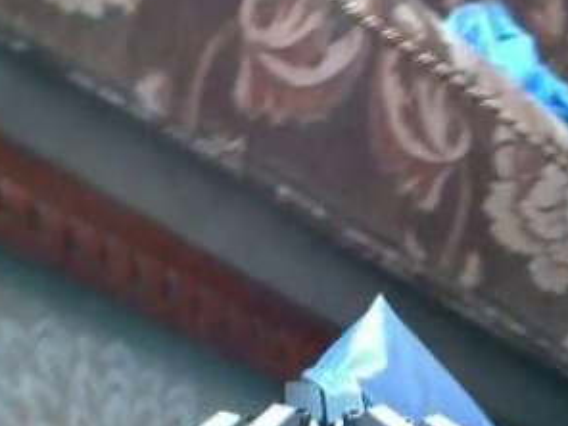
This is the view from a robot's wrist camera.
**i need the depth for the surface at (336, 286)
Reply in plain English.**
I'd estimate 80.5 cm.

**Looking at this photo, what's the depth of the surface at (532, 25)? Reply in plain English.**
Around 142.1 cm.

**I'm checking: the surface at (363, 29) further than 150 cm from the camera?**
No

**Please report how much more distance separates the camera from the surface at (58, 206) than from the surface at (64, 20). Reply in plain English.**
The surface at (58, 206) is 12.5 cm farther back.

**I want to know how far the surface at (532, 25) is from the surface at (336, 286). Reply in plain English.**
Around 88.8 cm, point to point.

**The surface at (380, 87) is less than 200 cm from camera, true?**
Yes

